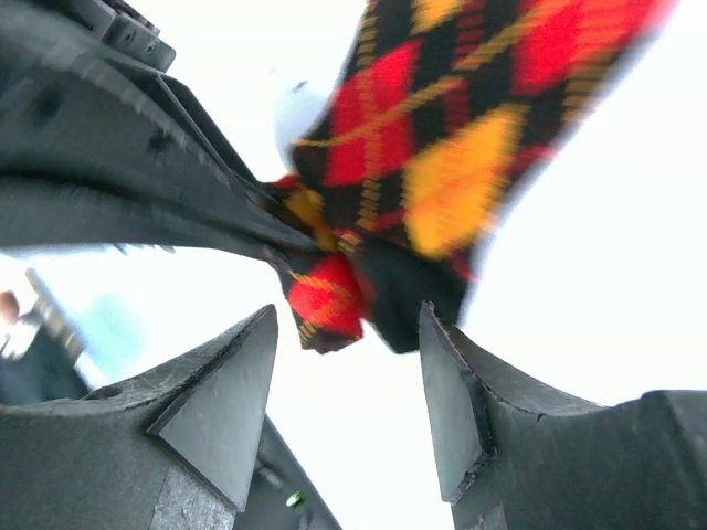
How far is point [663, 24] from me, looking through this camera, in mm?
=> Around 98 mm.
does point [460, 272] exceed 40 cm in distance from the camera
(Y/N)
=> N.
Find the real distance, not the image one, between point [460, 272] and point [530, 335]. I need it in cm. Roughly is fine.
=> Around 4 cm.
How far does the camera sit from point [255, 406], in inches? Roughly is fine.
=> Around 5 in.
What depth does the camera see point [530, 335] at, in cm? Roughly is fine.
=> Around 16 cm.
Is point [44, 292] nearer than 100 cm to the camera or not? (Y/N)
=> Y.
